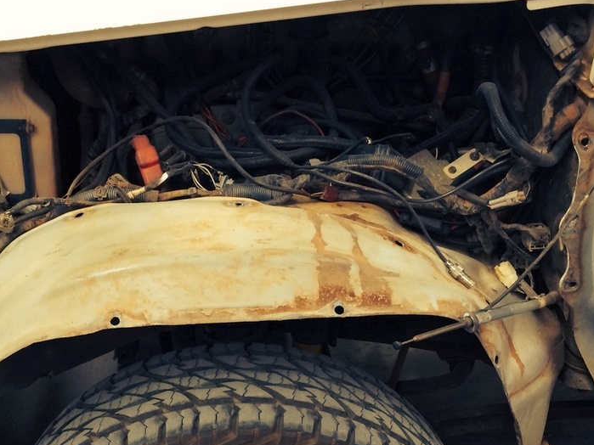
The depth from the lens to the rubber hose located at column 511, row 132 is 4.7 ft.
